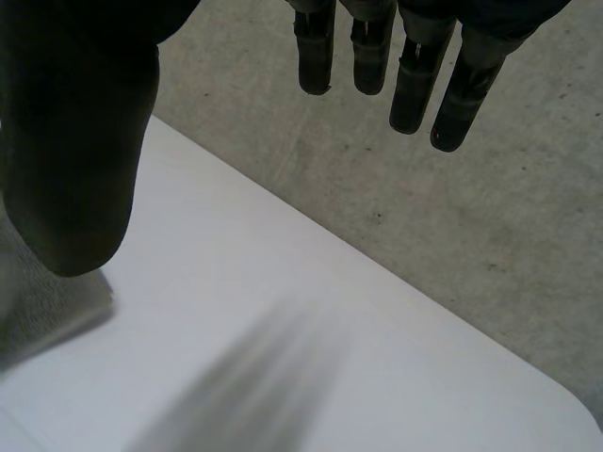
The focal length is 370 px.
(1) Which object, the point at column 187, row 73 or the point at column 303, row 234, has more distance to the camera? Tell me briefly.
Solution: the point at column 187, row 73
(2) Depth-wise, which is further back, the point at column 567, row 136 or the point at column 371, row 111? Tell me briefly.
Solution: The more distant is the point at column 371, row 111.
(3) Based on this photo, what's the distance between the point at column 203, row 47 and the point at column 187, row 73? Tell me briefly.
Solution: Just about 2.5 inches.
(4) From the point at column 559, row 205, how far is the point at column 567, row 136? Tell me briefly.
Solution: Close to 4.0 inches.
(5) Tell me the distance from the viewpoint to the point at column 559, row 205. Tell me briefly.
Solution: The camera is 21.7 inches from the point at column 559, row 205.
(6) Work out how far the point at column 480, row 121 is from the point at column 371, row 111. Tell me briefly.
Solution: Around 6.8 inches, point to point.
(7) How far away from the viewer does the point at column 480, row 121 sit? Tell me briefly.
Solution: 22.3 inches, roughly.
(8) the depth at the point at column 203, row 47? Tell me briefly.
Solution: The point at column 203, row 47 sits about 28.9 inches away.
